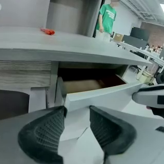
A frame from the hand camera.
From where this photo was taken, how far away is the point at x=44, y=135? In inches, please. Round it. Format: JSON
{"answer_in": 3}
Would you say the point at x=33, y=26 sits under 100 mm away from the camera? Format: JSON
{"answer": false}
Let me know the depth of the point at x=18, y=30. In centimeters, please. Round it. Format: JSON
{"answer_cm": 13}
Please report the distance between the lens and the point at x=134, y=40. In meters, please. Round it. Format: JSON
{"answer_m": 1.79}
